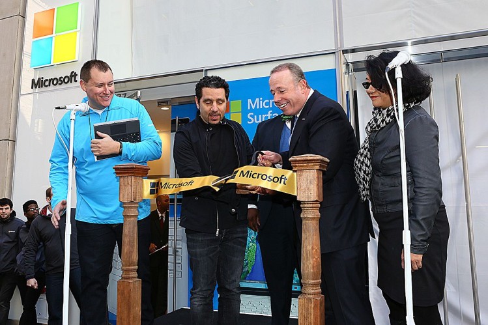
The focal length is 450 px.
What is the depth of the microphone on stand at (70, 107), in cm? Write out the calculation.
Opposite edges: (54, 107), (88, 110)
Physical size ~ 18.0 cm
Size in the image = sqrt((88 - 54)**2 + (110 - 107)**2) = 34 px
Distance = focal length * physical size / size in the image = 450 * 18.0 / 34 = 238.2 cm
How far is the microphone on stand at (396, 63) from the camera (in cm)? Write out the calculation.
Opposite edges: (385, 67), (410, 56)
Physical size ~ 11.7 cm
Size in the image = sqrt((410 - 385)**2 + (67 - 56)**2) = 27 px
Distance = focal length * physical size / size in the image = 450 * 11.7 / 27 = 195.0 cm
